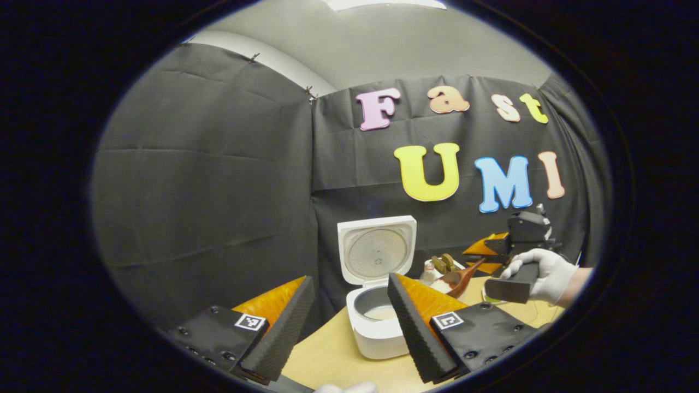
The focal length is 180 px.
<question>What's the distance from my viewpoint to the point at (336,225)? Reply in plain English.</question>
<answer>Seen from the camera, the point at (336,225) lies at a depth of 106.3 centimetres.</answer>
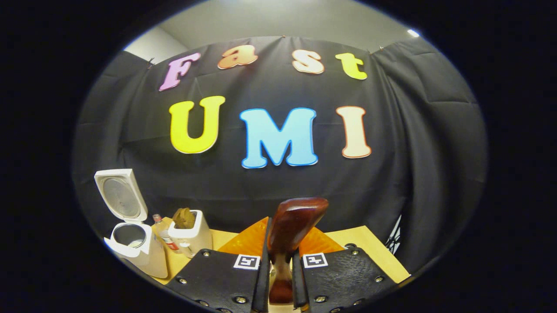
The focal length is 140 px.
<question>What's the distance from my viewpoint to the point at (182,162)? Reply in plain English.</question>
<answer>Seen from the camera, the point at (182,162) lies at a depth of 58.4 centimetres.</answer>
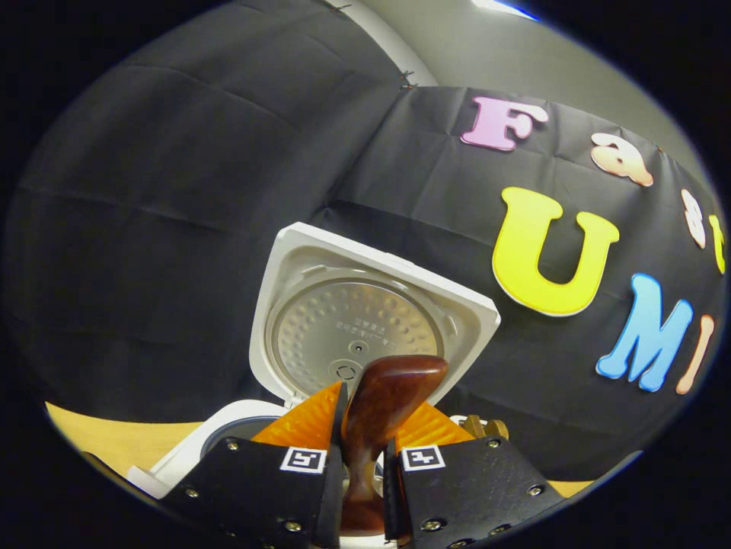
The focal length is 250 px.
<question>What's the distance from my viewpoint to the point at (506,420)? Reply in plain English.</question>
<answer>Seen from the camera, the point at (506,420) lies at a depth of 41.6 centimetres.</answer>
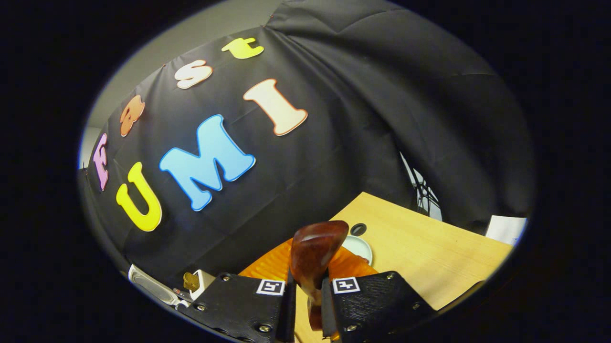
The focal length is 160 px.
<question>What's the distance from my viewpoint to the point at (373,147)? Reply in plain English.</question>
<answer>Seen from the camera, the point at (373,147) lies at a depth of 72.7 centimetres.</answer>
